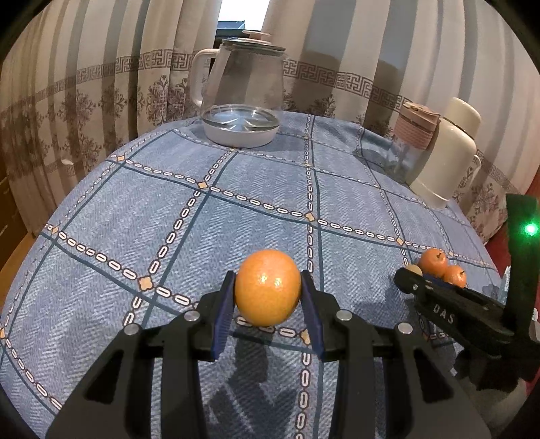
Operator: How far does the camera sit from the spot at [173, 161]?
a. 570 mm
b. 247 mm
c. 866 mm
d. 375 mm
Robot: b.
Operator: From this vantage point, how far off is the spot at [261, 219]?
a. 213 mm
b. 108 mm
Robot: a.
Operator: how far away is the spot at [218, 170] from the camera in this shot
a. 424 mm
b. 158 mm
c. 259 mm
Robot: c.
